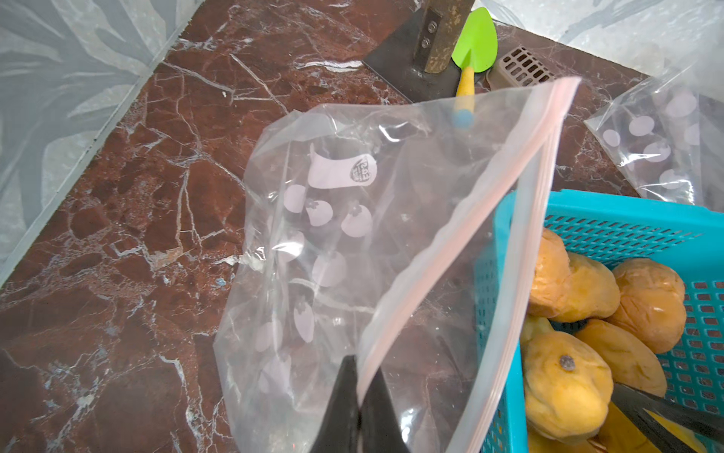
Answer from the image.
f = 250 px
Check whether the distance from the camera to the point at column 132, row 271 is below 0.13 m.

no

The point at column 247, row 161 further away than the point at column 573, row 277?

yes

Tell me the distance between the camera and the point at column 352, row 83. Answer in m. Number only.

0.358

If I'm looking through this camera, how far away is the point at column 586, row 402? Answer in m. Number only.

0.151

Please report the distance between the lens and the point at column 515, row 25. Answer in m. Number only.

0.434

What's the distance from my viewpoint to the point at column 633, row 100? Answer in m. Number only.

0.346

